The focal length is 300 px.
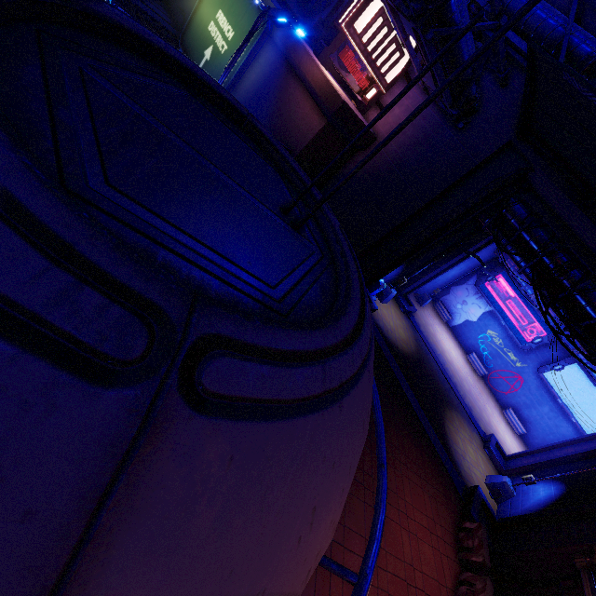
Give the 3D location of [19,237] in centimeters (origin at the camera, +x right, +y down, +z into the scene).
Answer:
(-98, -21, 104)

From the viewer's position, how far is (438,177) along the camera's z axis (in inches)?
518

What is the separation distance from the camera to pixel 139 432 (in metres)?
1.16

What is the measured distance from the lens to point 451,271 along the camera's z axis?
1056 inches

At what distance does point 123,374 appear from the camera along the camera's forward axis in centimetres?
114

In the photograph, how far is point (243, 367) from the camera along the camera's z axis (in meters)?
1.47

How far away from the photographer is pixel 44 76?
1.76m

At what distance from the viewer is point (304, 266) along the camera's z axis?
2850 millimetres

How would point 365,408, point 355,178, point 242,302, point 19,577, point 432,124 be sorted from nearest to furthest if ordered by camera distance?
point 19,577 → point 242,302 → point 365,408 → point 432,124 → point 355,178

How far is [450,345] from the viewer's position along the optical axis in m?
27.1

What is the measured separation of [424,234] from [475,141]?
4.29 meters

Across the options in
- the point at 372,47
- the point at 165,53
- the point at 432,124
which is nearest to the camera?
the point at 165,53

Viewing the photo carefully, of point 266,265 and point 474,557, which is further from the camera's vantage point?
point 474,557

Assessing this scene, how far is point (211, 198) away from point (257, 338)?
1.31 meters

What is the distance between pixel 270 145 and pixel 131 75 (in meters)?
1.70

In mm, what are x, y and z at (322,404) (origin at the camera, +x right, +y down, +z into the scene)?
(158, 683, 1908)

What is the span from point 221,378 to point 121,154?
1563mm

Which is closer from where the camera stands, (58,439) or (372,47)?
(58,439)

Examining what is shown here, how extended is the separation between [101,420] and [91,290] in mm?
482

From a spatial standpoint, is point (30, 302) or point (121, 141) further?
point (121, 141)

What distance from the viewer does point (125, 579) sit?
1.15 meters

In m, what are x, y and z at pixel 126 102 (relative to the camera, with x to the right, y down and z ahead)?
(-1.28, -1.45, 2.22)

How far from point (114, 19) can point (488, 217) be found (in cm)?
1852
